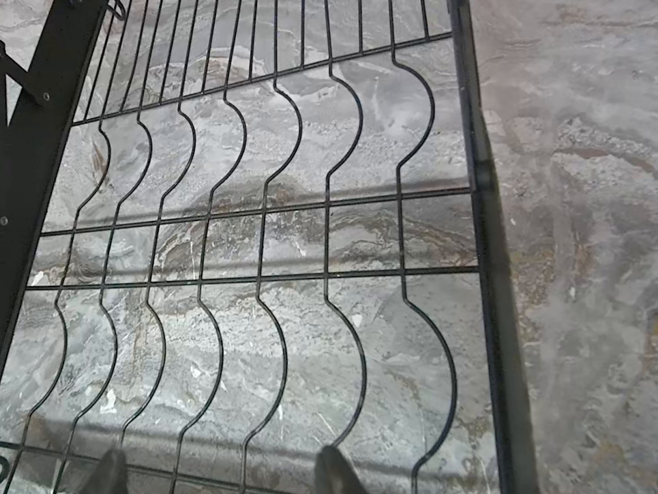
Input: Pick the nearer of the spot at pixel column 530, row 314 and the spot at pixel column 164, row 27.
Output: The spot at pixel column 530, row 314
Input: How far from the camera would you say the spot at pixel column 630, row 10 is?
Output: 27.0 centimeters
Input: How far from the camera would you say the spot at pixel column 305, row 254 is?
Output: 26.1 centimeters
Input: So how far is the spot at pixel column 298, row 450 from the spot at pixel column 630, row 10?
Output: 26.7 centimeters
Input: How far is the spot at pixel column 184, row 251 from the spot at pixel column 530, row 314?
Output: 18.5 centimeters
Input: Estimate the real-world distance between the spot at pixel column 305, row 254 and the spot at pixel column 164, row 27.
Output: 24.0 centimeters
